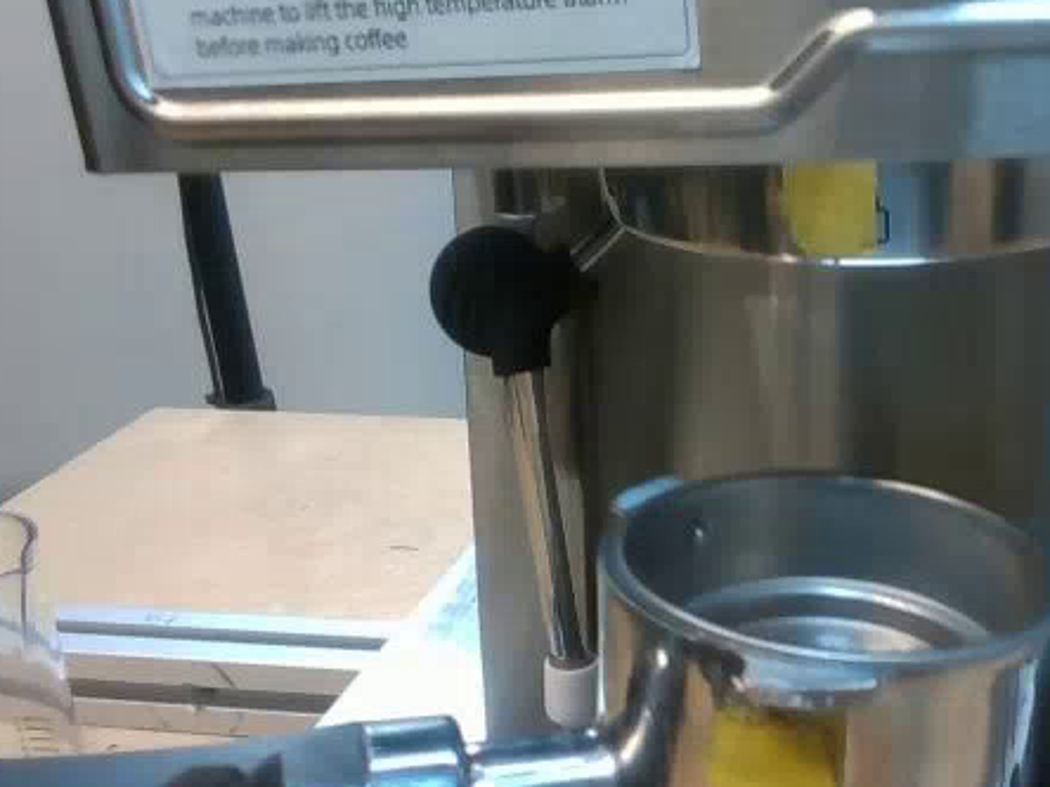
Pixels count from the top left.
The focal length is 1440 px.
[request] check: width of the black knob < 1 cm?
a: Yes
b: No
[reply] b
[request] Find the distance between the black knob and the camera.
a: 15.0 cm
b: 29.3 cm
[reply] b
